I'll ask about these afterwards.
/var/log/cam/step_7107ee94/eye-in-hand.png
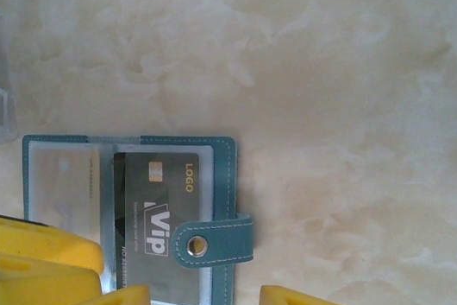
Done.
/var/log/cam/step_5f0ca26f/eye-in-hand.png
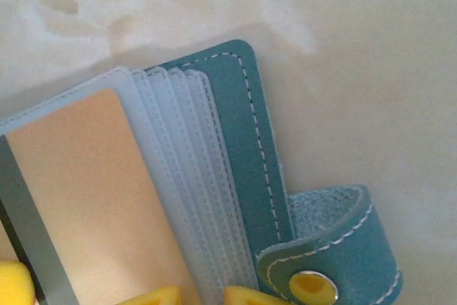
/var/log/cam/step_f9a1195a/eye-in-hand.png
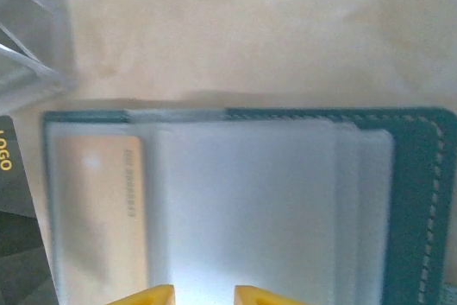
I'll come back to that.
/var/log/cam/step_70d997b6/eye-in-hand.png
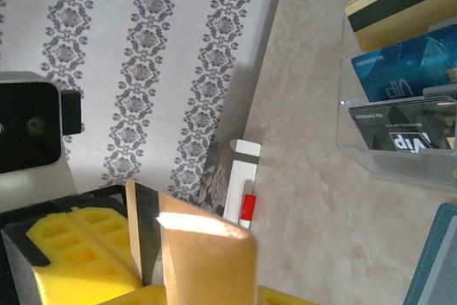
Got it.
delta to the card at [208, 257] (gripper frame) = 1mm right; 17mm up; 1mm back
